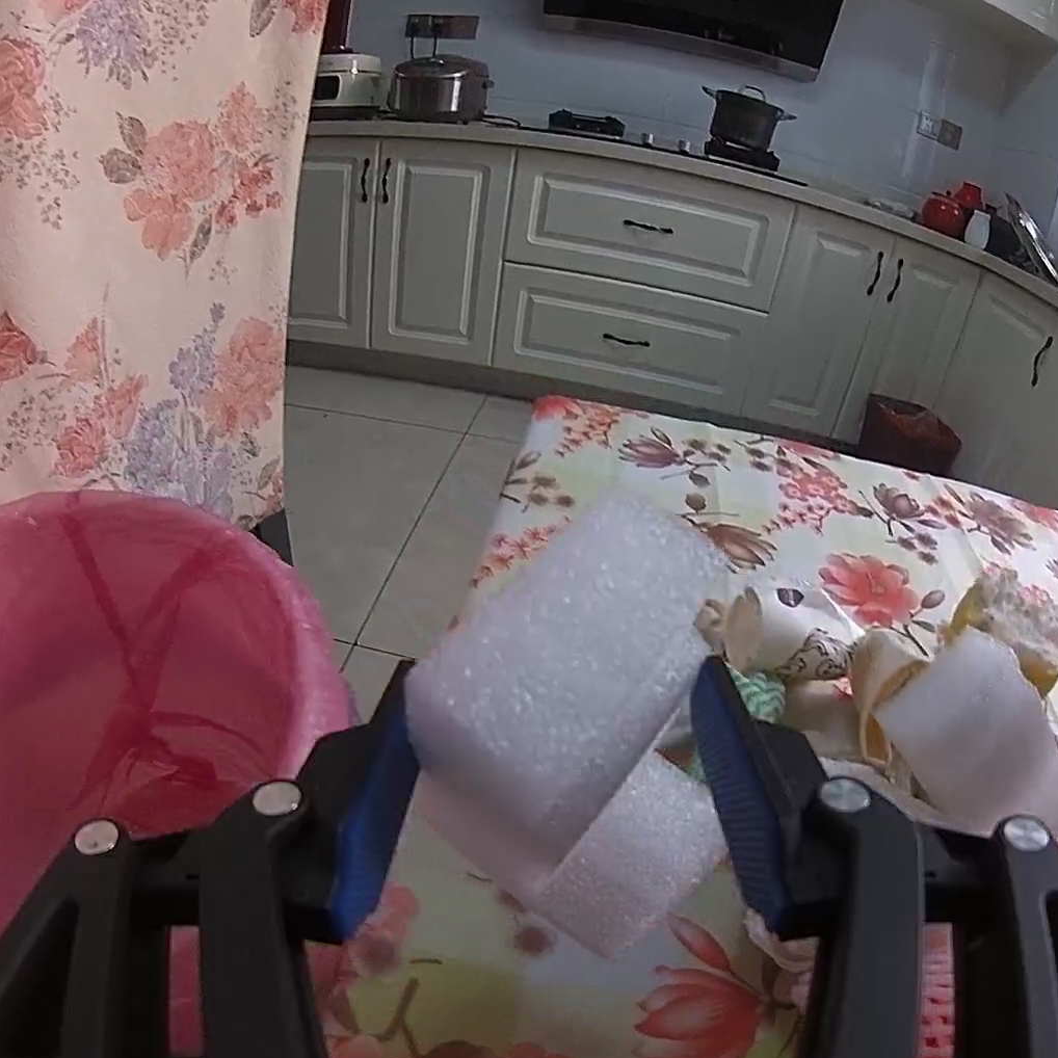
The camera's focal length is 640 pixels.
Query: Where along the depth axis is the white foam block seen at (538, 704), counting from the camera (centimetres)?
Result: 10.5 centimetres.
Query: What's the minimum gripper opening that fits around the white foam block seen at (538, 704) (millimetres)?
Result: 40 millimetres.
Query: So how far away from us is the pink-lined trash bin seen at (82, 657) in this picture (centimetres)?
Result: 27.8 centimetres.
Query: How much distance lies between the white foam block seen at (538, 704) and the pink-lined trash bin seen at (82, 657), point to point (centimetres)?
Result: 31.8 centimetres.
